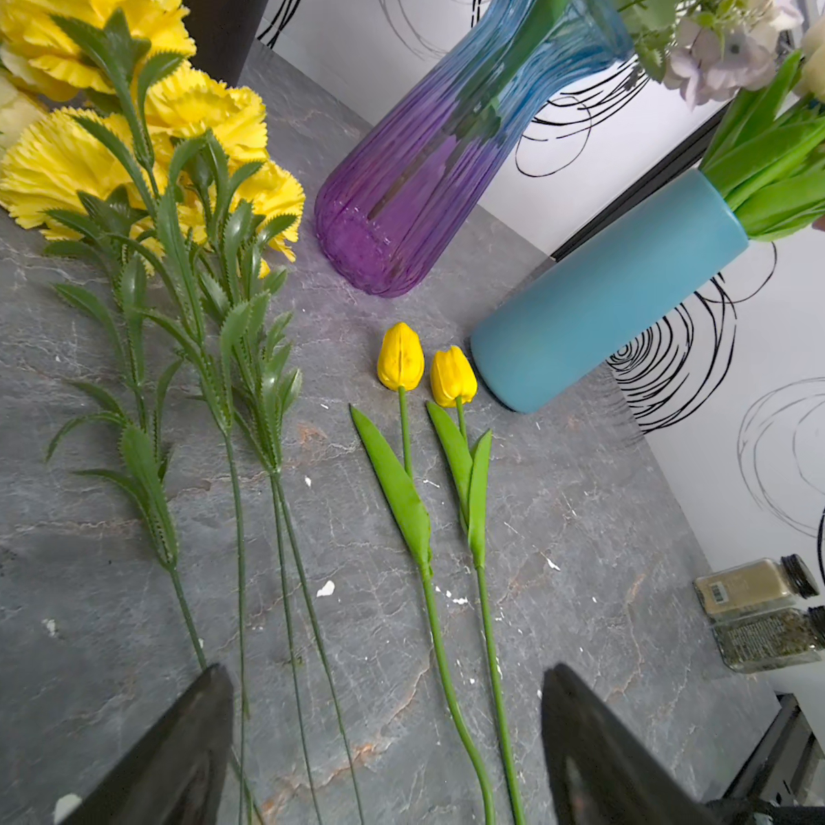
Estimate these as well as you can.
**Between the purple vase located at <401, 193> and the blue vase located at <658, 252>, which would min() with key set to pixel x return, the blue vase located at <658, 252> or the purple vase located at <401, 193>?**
the purple vase

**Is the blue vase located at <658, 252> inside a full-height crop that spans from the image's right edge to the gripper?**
yes

